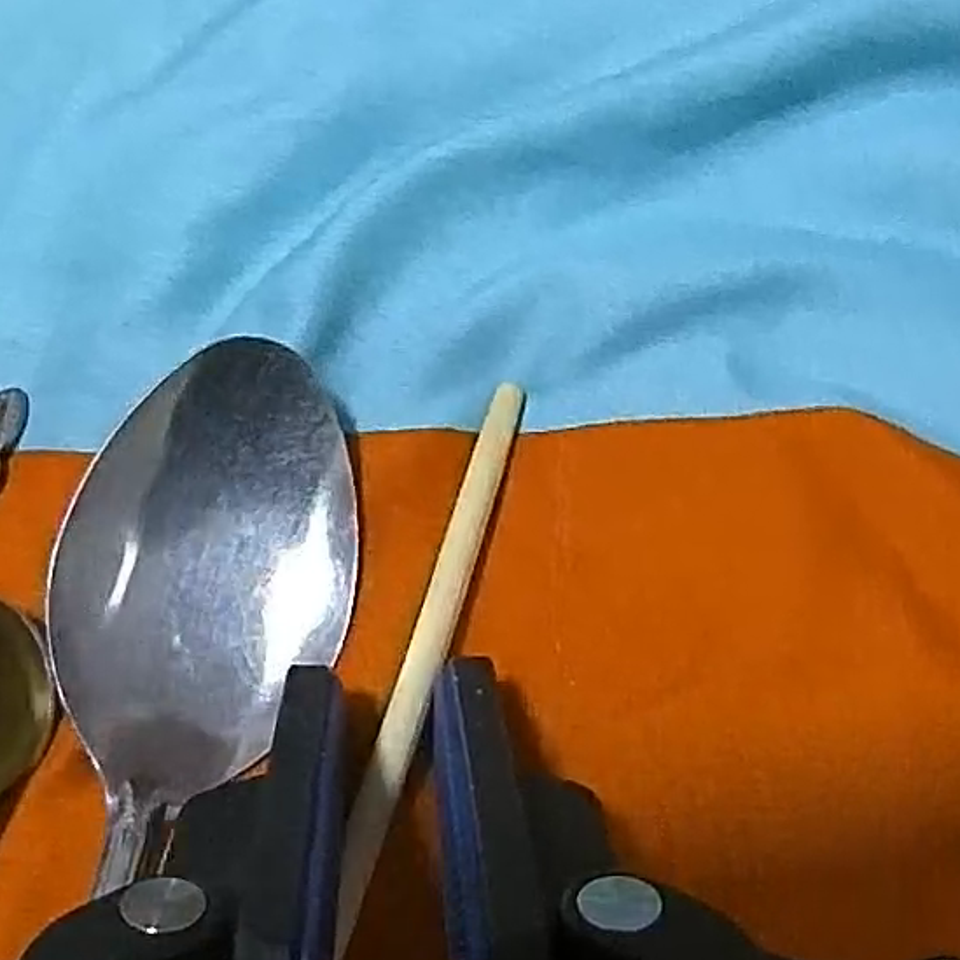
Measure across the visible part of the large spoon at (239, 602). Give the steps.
True size ≈ 3.8 cm
Edge pixels: (49, 638), (355, 581)
Size in the image = √((355 − 49)² + (638 − 581)²) = 311 px
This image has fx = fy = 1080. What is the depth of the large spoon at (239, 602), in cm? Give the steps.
Depth = focal length × true size ÷ size in the image = 1080 × 3.8 ÷ 311 = 13.2 cm
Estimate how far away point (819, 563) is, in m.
0.123
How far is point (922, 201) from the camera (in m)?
0.145
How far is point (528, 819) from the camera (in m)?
0.092
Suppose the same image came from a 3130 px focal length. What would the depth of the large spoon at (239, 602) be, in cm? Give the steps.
Depth = focal length × true size ÷ size in the image = 3130 × 3.8 ÷ 311 = 38.2 cm
